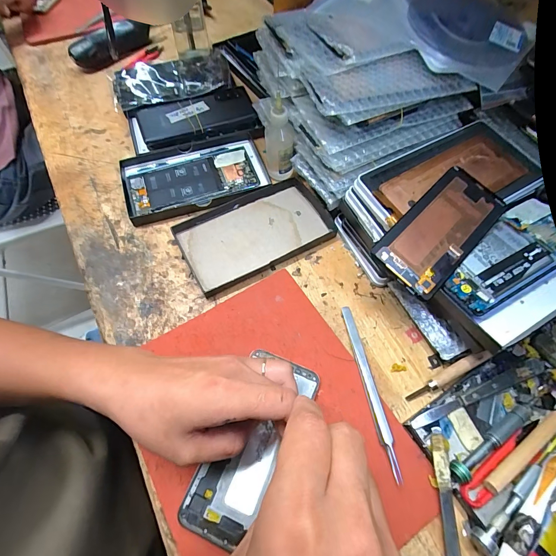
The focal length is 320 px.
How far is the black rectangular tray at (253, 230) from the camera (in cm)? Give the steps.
Edge pixels: (186, 264), (321, 203)
True size ≈ 17.4 cm
Size in pixels = √((321 - 186)² + (264 - 203)²) = 148 px
Depth = focal length × true size / size in pixels = 320 × 17.4 / 148 = 37.6 cm
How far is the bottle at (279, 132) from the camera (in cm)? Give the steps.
Edge pixels: (278, 93), (278, 181)
True size ≈ 10.7 cm
Size in pixels = 181 - 93 = 88 px
Depth = focal length × true size / size in pixels = 320 × 10.7 / 88 = 38.9 cm
